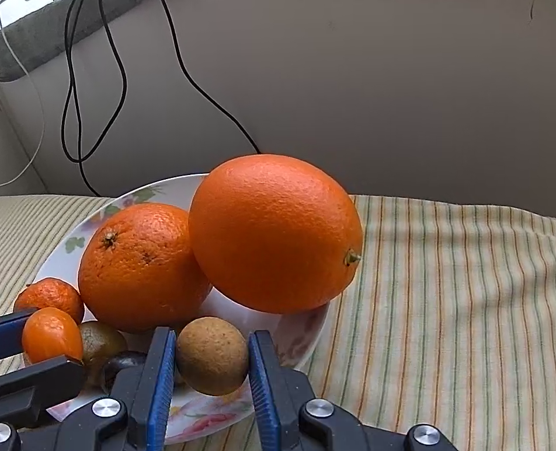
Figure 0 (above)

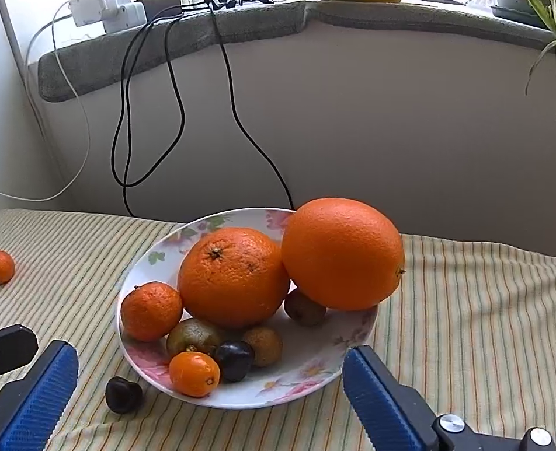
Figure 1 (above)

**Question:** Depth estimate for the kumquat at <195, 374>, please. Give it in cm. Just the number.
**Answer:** 16.7

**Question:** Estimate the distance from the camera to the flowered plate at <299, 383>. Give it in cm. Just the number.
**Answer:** 18.3

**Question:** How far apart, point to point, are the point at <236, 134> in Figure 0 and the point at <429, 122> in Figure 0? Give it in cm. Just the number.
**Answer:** 21.6

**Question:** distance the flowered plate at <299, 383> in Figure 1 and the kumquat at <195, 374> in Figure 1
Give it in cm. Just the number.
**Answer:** 5.7

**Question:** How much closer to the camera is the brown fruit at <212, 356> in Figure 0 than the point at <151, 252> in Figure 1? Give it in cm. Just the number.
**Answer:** 16.8

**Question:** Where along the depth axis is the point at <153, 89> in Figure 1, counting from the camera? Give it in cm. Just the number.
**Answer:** 42.8

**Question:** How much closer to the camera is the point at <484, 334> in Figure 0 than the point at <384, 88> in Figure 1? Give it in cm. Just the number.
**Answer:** 21.5

